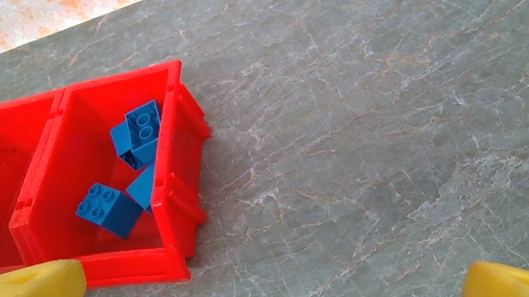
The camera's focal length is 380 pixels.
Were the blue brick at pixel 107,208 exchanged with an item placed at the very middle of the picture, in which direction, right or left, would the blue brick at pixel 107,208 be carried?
Right.

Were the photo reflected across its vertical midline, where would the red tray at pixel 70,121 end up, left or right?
Right.

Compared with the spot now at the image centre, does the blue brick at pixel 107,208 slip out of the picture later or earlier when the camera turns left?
Later.

